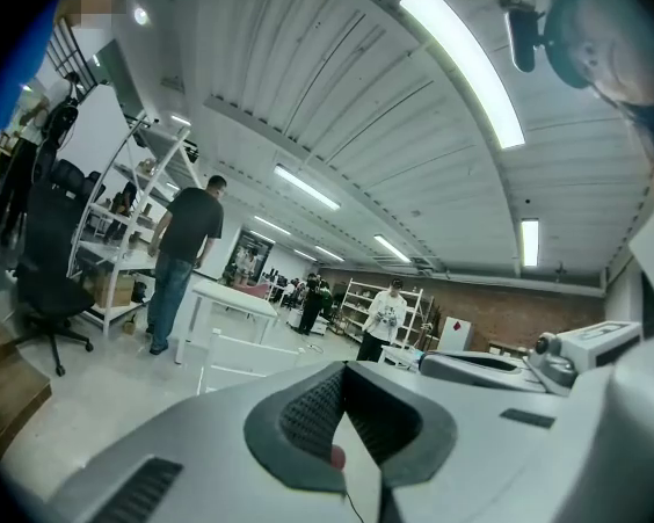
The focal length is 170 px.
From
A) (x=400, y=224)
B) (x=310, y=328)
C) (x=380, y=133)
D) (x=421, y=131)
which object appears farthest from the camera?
(x=310, y=328)

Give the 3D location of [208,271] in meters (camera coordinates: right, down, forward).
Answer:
(-4.172, 0.316, 5.547)

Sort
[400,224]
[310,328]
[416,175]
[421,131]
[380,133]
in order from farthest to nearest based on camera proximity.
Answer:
[310,328] > [400,224] > [416,175] > [380,133] > [421,131]

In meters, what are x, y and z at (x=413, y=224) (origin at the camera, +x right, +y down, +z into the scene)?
(1.659, -0.740, 3.117)

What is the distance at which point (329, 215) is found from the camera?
4.235 meters

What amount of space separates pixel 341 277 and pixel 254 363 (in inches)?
218.03

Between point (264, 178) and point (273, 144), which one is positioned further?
point (264, 178)

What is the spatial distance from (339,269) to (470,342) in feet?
15.058

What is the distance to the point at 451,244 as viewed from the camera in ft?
10.093

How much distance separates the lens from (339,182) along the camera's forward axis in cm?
262.2

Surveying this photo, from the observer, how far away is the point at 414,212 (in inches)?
109.26

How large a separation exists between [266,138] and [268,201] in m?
2.764

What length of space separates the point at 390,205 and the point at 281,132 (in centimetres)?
210.5

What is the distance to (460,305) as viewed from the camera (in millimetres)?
3315

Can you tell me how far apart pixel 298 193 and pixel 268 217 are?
2097 millimetres

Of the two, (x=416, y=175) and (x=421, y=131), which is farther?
(x=416, y=175)

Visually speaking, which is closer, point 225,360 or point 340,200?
point 225,360

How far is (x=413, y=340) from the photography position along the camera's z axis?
3798 mm

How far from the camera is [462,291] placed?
3.438 m

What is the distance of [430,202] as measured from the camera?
237.3 centimetres

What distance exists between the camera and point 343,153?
2240 mm

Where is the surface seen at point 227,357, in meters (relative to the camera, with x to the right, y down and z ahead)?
(-0.377, 0.353, 0.556)

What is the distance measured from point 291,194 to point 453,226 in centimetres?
345.4
